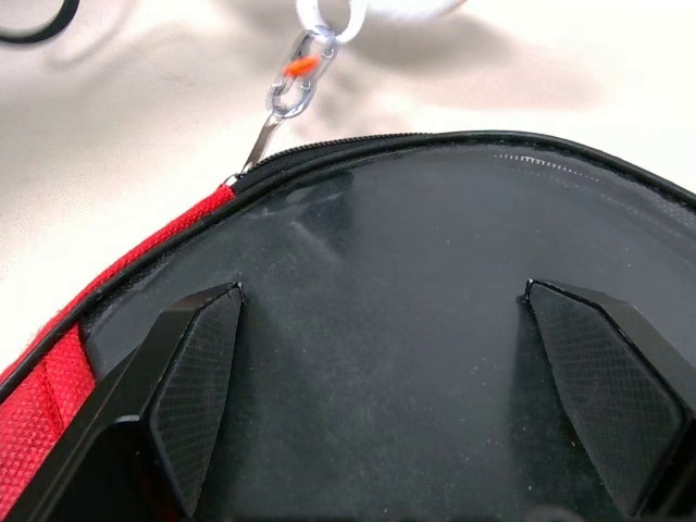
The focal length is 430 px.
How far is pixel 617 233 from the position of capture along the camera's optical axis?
0.371ft

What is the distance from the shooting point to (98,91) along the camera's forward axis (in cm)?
14.7

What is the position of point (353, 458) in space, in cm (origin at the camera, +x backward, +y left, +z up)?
(-8.5, -0.2, -3.9)

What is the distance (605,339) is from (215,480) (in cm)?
7.6

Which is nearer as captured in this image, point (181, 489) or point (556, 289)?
point (181, 489)

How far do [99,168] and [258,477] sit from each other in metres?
0.102

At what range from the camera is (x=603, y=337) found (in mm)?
73

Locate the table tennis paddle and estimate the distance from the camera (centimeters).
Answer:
(434, 327), 9.9 centimeters

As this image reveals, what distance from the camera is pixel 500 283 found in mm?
106

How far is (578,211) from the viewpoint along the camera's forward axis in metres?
0.116

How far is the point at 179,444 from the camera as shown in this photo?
64 millimetres

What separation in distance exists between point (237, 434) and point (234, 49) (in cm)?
13.3

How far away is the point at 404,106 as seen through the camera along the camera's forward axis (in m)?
0.146

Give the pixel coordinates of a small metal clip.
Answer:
(291, 87)

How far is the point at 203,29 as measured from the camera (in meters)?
0.162

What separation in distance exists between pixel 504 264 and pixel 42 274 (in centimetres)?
12.0

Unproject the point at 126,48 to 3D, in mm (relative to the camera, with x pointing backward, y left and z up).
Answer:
(-158, 80, 79)

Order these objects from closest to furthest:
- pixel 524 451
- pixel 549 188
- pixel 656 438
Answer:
1. pixel 656 438
2. pixel 524 451
3. pixel 549 188
